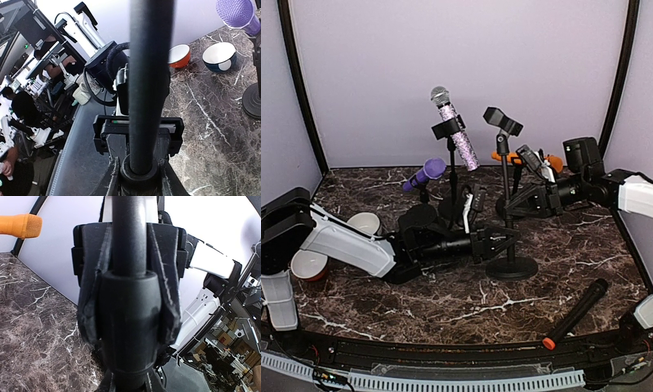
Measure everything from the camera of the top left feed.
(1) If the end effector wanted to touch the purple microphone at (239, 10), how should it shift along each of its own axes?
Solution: 111 millimeters right; 110 millimeters up; 92 millimeters forward
